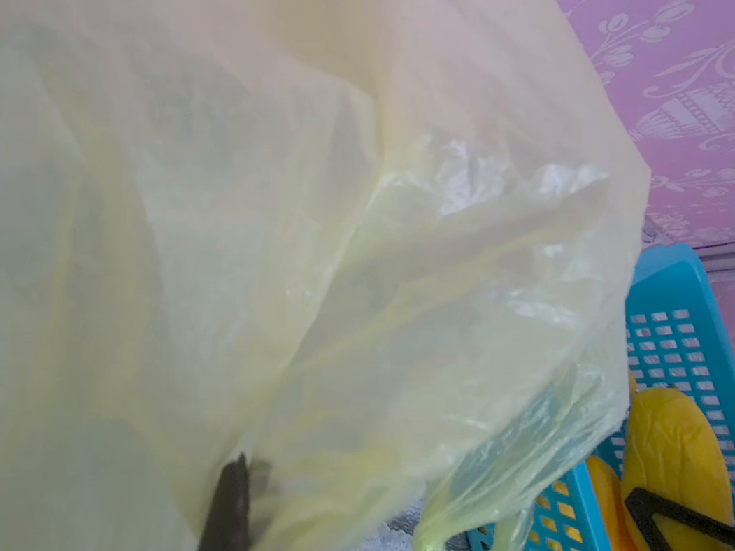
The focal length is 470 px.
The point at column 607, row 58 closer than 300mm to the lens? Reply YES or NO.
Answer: NO
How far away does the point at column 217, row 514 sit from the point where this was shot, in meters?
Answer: 0.079m
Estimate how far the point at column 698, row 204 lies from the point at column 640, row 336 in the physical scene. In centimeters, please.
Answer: 33.4cm
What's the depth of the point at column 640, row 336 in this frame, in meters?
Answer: 0.470m
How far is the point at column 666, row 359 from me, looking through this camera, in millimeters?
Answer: 465mm
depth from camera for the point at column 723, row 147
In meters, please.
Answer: 0.599m
